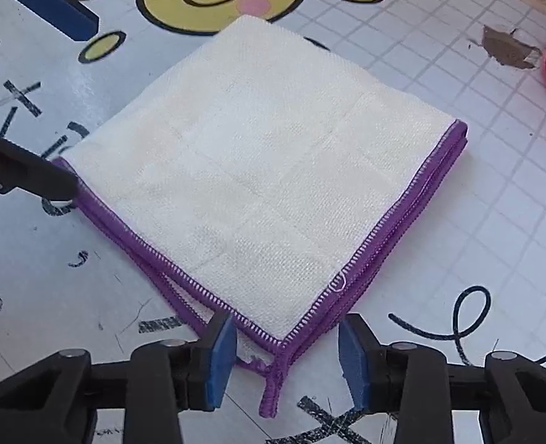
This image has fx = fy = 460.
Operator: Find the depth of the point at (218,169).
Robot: 20.0 centimetres
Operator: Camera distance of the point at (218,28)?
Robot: 26.5 centimetres
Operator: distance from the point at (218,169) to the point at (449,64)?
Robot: 15.7 centimetres
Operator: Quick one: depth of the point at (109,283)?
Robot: 19.4 centimetres
